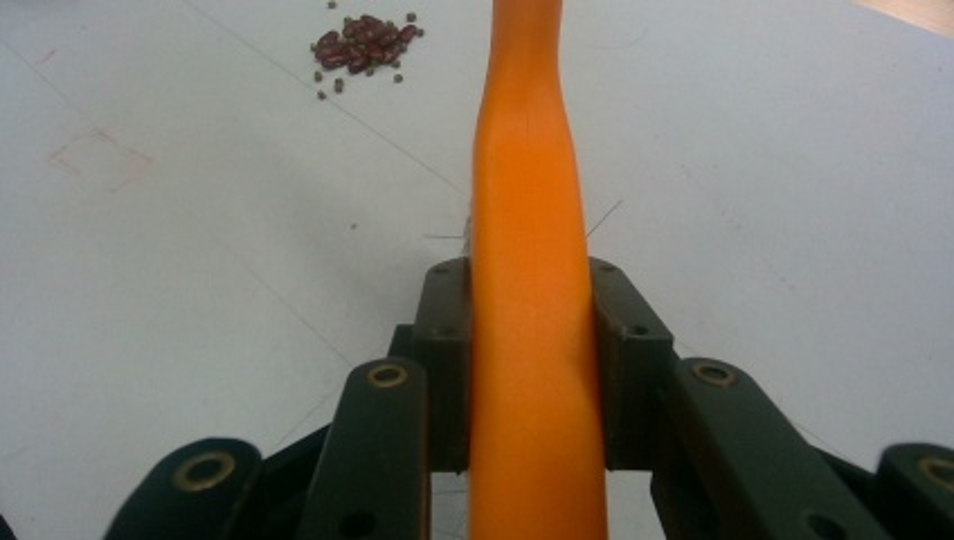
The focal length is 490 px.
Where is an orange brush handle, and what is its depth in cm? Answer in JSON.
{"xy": [538, 489], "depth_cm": 7.4}
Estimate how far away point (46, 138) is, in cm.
24.0
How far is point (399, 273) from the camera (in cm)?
20.9
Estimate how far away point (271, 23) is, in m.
0.29
